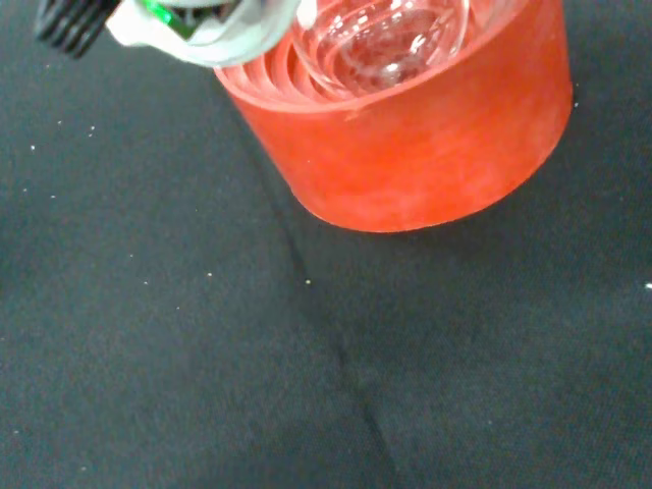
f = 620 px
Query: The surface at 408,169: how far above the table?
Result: The surface at 408,169 is 1.1 inches above the table.
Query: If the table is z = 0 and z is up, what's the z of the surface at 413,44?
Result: The surface at 413,44 is 1.4 inches above the table.
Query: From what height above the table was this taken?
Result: The camera is 5.7 inches above the table.
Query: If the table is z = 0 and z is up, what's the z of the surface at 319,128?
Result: The surface at 319,128 is 1.8 inches above the table.
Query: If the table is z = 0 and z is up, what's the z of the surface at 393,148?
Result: Relative to the table, the height of the surface at 393,148 is 1.4 inches.
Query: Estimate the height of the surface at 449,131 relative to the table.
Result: Measured up from the table, the surface at 449,131 is at 1.4 inches.
